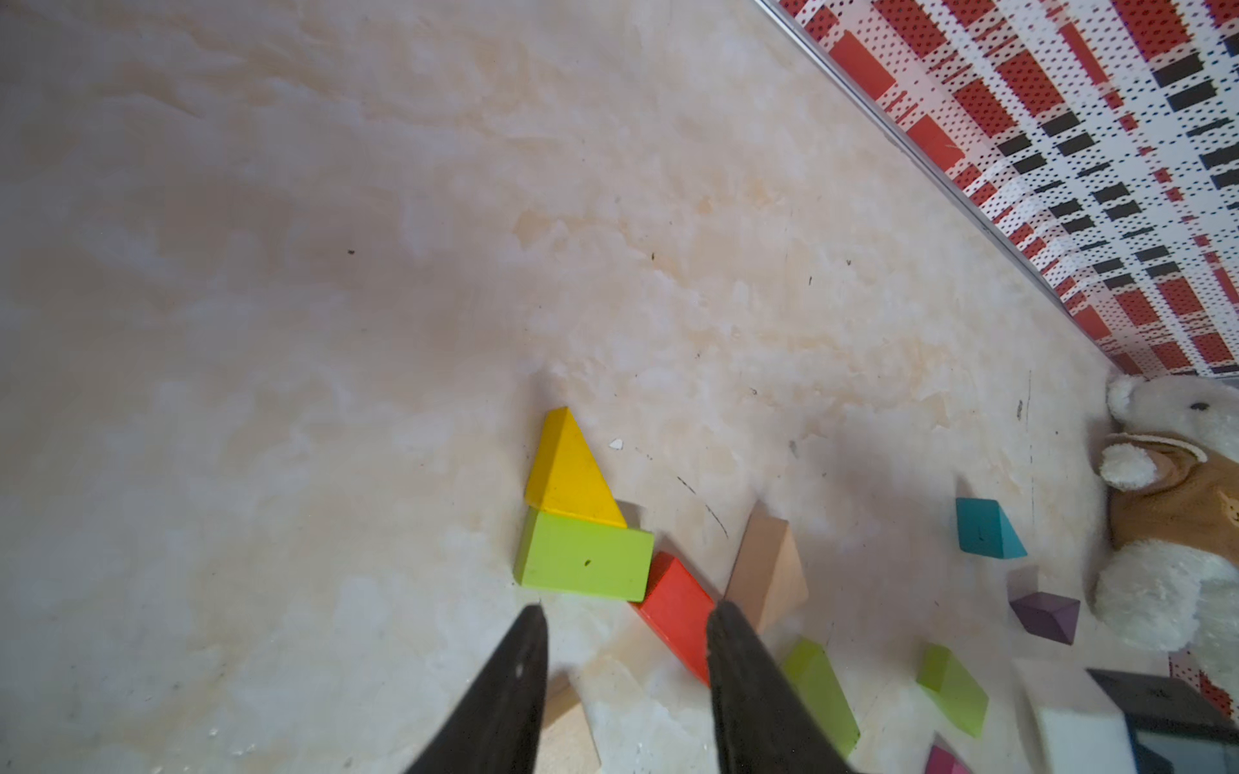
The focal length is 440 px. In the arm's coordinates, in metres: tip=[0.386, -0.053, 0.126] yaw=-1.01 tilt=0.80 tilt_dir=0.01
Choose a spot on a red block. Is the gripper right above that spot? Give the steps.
Red block: at (673, 613)
Spot straight below the gripper: (505, 551)
Gap right in the image ≈ 0.079 m
Gap up in the image ≈ -0.031 m
Image right, in the arm's axes = (cos(yaw), sin(yaw)) = (cos(-1.01), sin(-1.01)) = (0.532, -0.847)
Image up, in the arm's axes = (-sin(yaw), cos(yaw)) = (0.847, 0.532)
Move = gap right × image right + gap up × image up = 0.079 × (0.532, -0.847) + (-0.031) × (0.847, 0.532) = (0.016, -0.083) m
Goal = tip + move = (0.386, -0.053) + (0.016, -0.083) = (0.402, -0.136) m
Distance to move = √(0.016² + (-0.083)²) = 0.085 m
Lined up (within 0.02 m)? 0.085 ≥ 0.02, so no
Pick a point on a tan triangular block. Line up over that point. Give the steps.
Tan triangular block: at (768, 576)
Spot straight below the gripper: (505, 551)
Gap right in the image ≈ 0.133 m
Gap up in the image ≈ -0.018 m
Image right, in the arm's axes = (cos(yaw), sin(yaw)) = (cos(-1.01), sin(-1.01)) = (0.532, -0.847)
Image up, in the arm's axes = (-sin(yaw), cos(yaw)) = (0.847, 0.532)
Move = gap right × image right + gap up × image up = 0.133 × (0.532, -0.847) + (-0.018) × (0.847, 0.532) = (0.056, -0.122) m
Goal = tip + move = (0.386, -0.053) + (0.056, -0.122) = (0.442, -0.175) m
Distance to move = √(0.056² + (-0.122)²) = 0.134 m
Lined up to begin with (within 0.02 m)? 0.134 ≥ 0.02, so no
